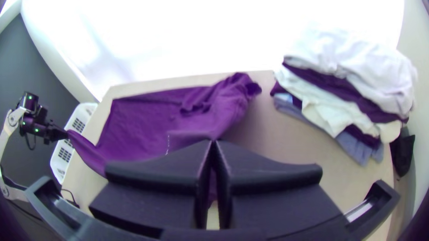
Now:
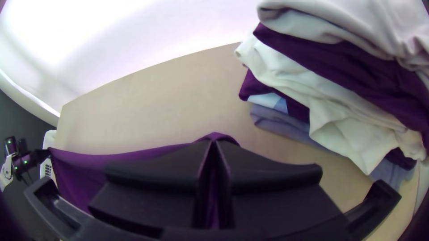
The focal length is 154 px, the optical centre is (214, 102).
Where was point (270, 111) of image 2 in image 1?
[285, 102]
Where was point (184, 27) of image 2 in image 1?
[241, 53]
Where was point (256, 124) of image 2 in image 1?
[277, 108]
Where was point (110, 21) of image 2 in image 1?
[193, 35]
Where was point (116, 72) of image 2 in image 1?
[182, 70]
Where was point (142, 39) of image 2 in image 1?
[211, 54]
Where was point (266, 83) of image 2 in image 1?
[284, 86]
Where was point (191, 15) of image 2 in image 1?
[247, 47]
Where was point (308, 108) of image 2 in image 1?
[302, 100]
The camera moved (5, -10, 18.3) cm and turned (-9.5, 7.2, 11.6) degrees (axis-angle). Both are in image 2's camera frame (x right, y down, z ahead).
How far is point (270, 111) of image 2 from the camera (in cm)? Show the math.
Same point in image 1: (285, 102)
Lens distortion: too large to triangulate
Depth ≈ 18.0 cm
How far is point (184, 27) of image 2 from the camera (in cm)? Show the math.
Same point in image 1: (241, 53)
Lens distortion: too large to triangulate
Depth ≈ 29.0 cm
